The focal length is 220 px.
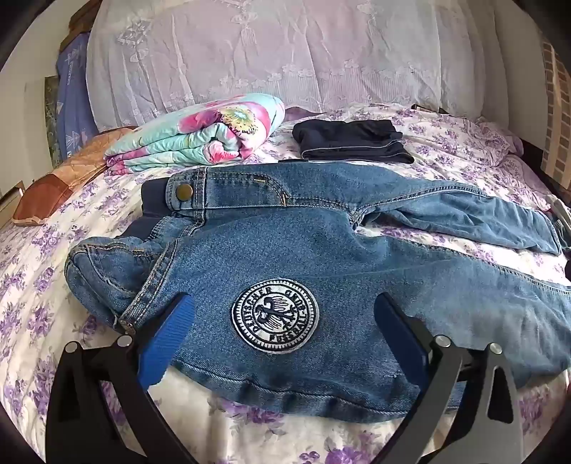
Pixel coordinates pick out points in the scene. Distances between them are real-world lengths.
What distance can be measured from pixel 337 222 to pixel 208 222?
114 millimetres

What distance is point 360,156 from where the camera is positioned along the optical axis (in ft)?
1.395

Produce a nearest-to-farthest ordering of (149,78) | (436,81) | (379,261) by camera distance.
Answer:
1. (379,261)
2. (436,81)
3. (149,78)

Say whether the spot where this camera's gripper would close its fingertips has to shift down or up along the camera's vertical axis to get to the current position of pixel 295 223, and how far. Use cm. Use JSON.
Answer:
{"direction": "up", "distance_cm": 4.3}

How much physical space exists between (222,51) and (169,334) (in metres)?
0.852

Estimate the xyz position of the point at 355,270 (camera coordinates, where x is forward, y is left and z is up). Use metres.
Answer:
(0.159, -0.055, -0.026)

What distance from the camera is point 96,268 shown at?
0.103m

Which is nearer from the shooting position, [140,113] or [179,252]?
[179,252]

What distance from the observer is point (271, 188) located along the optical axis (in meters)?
0.193

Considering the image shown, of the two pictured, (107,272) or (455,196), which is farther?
(455,196)

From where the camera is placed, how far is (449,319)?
11.4 cm

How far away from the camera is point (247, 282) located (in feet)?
0.449

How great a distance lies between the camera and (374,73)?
1.779 feet

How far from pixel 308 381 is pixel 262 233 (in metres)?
0.100

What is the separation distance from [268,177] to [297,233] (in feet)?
0.212

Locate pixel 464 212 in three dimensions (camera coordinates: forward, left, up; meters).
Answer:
(0.230, -0.254, 0.031)

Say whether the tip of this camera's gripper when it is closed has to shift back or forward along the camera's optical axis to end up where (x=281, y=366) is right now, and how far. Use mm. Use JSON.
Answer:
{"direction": "back", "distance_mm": 24}

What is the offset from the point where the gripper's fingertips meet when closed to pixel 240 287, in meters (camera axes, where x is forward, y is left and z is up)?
(0.003, 0.027, 0.002)

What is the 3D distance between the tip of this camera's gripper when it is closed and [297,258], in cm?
3.2

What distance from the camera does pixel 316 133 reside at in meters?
0.489

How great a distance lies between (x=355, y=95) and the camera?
0.612 m

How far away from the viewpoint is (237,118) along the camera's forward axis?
1.211 feet

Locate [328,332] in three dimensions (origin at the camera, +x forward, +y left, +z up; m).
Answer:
(0.121, -0.027, -0.059)

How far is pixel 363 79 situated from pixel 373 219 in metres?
0.637

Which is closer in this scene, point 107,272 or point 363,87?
point 107,272

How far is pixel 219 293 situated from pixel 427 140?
68.0 centimetres

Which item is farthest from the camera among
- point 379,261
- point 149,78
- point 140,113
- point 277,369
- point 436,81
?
point 140,113
